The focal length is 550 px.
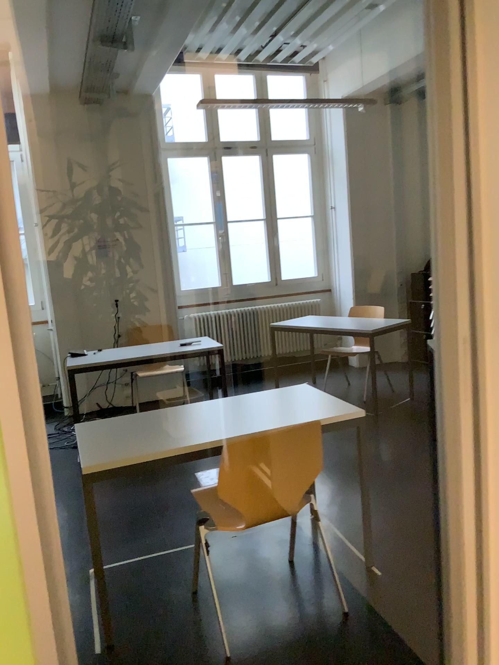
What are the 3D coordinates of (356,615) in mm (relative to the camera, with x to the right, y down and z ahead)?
(419, 1130, 2152)

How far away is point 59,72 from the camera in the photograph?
427 centimetres

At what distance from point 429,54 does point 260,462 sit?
4.50 ft

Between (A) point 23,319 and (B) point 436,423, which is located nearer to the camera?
(A) point 23,319

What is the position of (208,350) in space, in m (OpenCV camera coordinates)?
(-0.32, 0.20, 4.44)

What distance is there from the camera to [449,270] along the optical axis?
55.4 inches

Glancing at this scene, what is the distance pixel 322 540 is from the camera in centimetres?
258

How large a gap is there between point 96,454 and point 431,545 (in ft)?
4.10

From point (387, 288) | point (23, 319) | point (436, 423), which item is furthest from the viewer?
point (387, 288)

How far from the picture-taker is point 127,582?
98.0 inches

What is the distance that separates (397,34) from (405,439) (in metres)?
1.20

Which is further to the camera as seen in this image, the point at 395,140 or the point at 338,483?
the point at 338,483

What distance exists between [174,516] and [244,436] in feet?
4.36

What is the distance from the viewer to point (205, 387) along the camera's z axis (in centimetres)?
476

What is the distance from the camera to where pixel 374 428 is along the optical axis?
6.51 ft

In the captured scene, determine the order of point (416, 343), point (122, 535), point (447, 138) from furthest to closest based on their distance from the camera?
point (122, 535) > point (416, 343) > point (447, 138)

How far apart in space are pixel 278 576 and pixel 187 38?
3.38m

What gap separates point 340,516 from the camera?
7.56 feet

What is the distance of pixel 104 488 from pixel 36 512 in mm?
2513

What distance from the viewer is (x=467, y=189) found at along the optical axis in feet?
4.42

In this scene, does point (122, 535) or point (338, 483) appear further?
point (122, 535)

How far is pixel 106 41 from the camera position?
3818mm

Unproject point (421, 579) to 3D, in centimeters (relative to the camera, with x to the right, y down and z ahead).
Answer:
(55, 81, 176)
